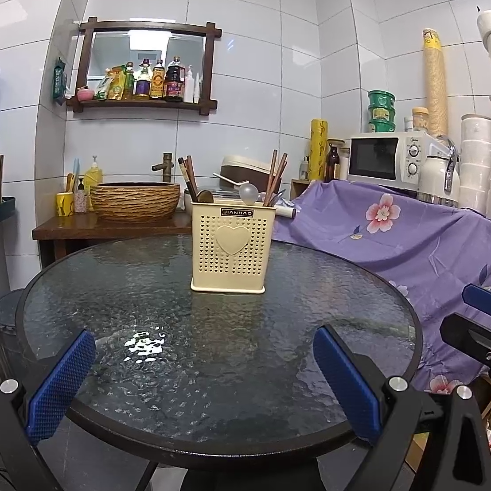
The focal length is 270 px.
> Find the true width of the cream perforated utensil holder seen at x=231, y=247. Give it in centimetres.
13.1 centimetres
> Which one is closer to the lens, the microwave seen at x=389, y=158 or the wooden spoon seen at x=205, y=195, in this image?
The wooden spoon
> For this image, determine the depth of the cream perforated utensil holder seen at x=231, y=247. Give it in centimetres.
45.9 centimetres
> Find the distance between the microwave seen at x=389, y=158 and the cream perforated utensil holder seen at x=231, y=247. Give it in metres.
0.950 metres
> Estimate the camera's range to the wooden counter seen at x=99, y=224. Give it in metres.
0.988 metres
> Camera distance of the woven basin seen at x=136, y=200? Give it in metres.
0.967 metres
